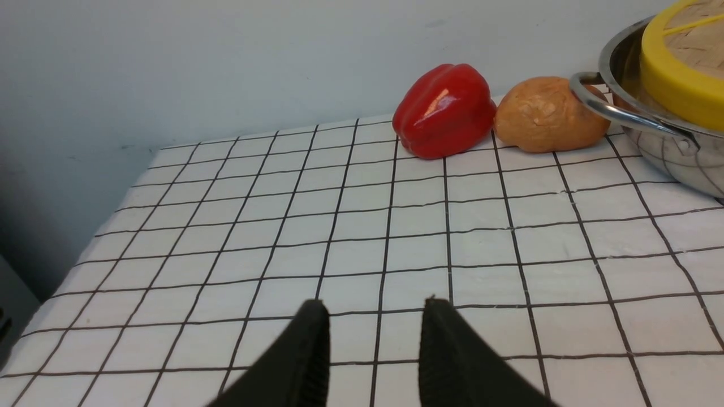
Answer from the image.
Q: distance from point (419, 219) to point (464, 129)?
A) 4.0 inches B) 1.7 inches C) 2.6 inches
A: A
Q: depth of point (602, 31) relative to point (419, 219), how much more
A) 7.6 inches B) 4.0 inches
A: B
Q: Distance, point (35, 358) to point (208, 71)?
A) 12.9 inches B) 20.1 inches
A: A
